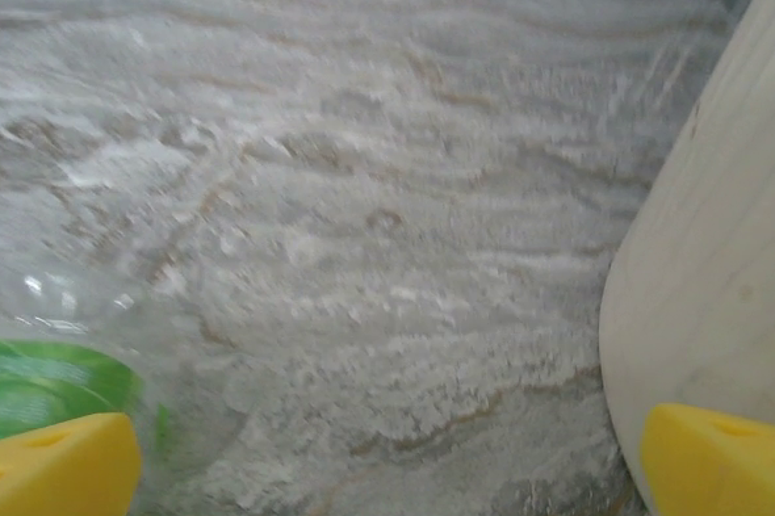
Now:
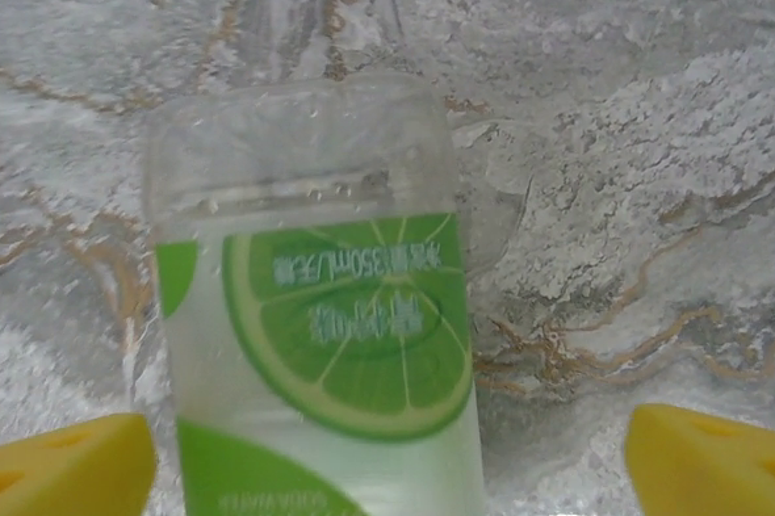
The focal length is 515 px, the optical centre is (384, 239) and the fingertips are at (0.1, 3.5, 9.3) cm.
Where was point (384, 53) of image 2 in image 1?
[181, 297]
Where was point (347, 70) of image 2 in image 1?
[152, 304]
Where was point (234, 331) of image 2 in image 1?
out of view
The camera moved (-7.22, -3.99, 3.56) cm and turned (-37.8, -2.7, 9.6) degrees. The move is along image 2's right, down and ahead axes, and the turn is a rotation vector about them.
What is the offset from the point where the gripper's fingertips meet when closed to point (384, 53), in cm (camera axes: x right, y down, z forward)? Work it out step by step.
Same point in image 1: (181, 297)
Lens distortion: small
With the camera's turn undone = (181, 297) rotated by (37.8, 2.7, -9.6) degrees = (166, -32)
Disparity in x = 166 - 384 = -218 px
Pixels from centre = 166 - 384 = -218 px
Depth = (focal length · move right - pixels from centre · move ahead) / disparity = (515 · (-7.22) - (-218) · 3.56) / (-218) = (-3718.3 - (-776.08)) / (-218) = -2942.22 / (-218) = 13.5 cm
Right of the camera = (x - centre x) · depth / focal length = (384 - 384) · 13.5 / 515 = 0.0 cm
Down from the camera = (y - centre y) · depth / focal length = (53 - 239) · 13.5 / 515 = -4.9 cm
Offset = (right, down, depth) - fingertips = (0.0, -4.9, 13.5) - (0.1, 3.5, 9.3) = (-0.1, -8.4, 4.2) cm
Between the fingers? no
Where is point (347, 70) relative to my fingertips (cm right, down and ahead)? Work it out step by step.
Same point in image 1: (152, 304)
Lens distortion: small
With the camera's turn undone = (152, 304) rotated by (37.8, 2.7, -9.6) degrees = (139, -17)
Disparity in x = 139 - 347 = -208 px
Pixels from centre = 139 - 384 = -245 px
Depth = (focal length · move right - pixels from centre · move ahead) / disparity = (515 · (-7.22) - (-245) · 3.56) / (-208) = (-3718.3 - (-872.2)) / (-208) = -2846.1 / (-208) = 13.7 cm
Right of the camera = (x - centre x) · depth / focal length = (347 - 384) · 13.7 / 515 = -1.0 cm
Down from the camera = (y - centre y) · depth / focal length = (70 - 239) · 13.7 / 515 = -4.5 cm
Offset = (right, down, depth) - fingertips = (-1.0, -4.5, 13.7) - (0.1, 3.5, 9.3) = (-1.1, -8.0, 4.4) cm
Between the fingers? no
